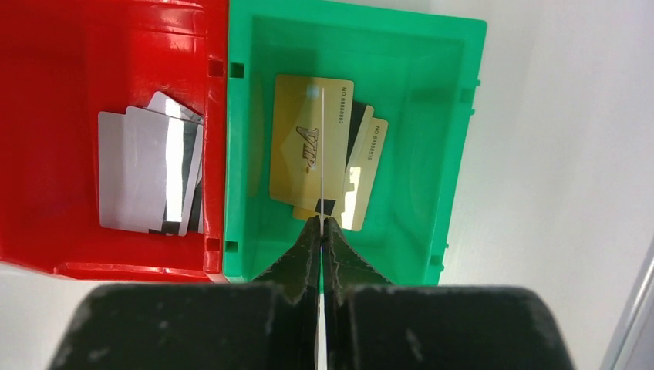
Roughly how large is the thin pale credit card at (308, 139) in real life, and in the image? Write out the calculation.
Physical size ≈ 9.4 cm
Edges: (302, 207), (315, 77)
Size in the image = √((315 - 302)² + (207 - 77)²) = 131 px
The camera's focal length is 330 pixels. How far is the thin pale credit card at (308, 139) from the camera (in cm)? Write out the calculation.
Distance from the camera = focal length · physical size / size in the image = 330 · 9.4 / 131 = 23.7 cm
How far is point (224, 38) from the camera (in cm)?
15.5
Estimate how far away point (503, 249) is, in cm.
27.5
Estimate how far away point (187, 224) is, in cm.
24.9
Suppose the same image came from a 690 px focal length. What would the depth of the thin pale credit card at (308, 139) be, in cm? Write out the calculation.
Distance from the camera = focal length · physical size / size in the image = 690 · 9.4 / 131 = 49.5 cm
